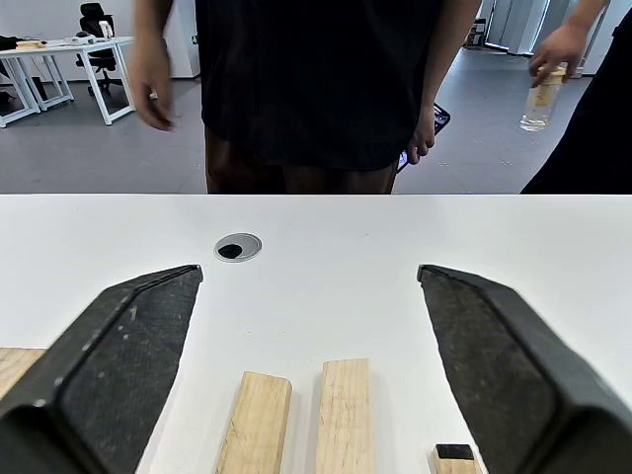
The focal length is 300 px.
The span of the small round grey port at [238, 247] from edge to edge is 34 mm.
From the viewpoint of this photo, the small round grey port at [238, 247] is 342 mm away.
At full length, the small round grey port at [238, 247] measures close to 52 mm.
